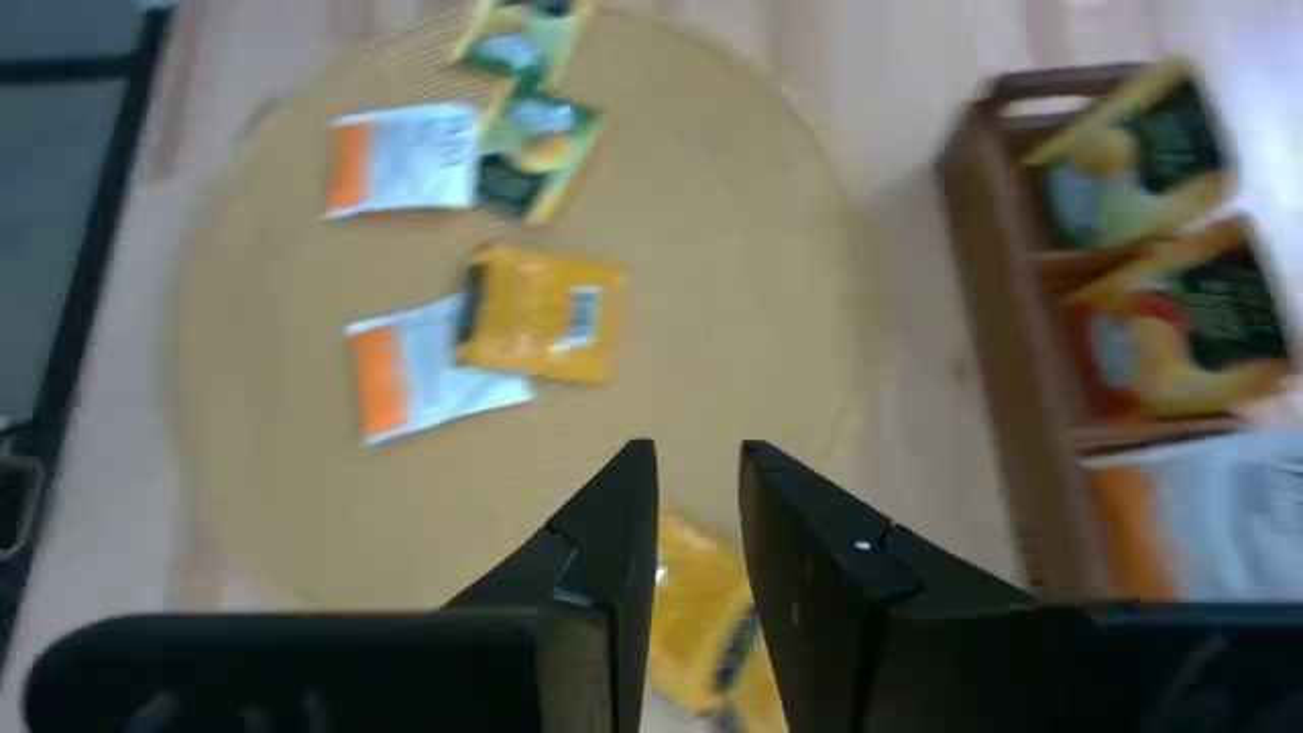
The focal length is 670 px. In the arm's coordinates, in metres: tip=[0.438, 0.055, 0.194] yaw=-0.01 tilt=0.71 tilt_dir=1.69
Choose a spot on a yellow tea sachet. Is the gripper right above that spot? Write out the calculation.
Yellow tea sachet: pixel (544, 298)
Where the gripper would land: (720, 560)
Error right in the picture ≈ -0.083 m
Error up in the picture ≈ 0.125 m
Picture right, in the arm's axes = (cos(yaw), sin(yaw)) = (cos(-0.01), sin(-0.01)) = (1.000, -0.010)
Picture up, in the arm's axes = (-sin(yaw), cos(yaw)) = (0.010, 1.000)
Move = error right * picture right + error up * picture up = -0.083 * (1.000, -0.010) + 0.125 * (0.010, 1.000) = (-0.082, 0.126) m
Target = tip + move = (0.438, 0.055) + (-0.082, 0.126) = (0.356, 0.181) m
Length of the move = sqrt((-0.082)^2 + 0.126^2) = 0.150 m
Lined up (within 0.02 m)? 0.150 >= 0.02, so no
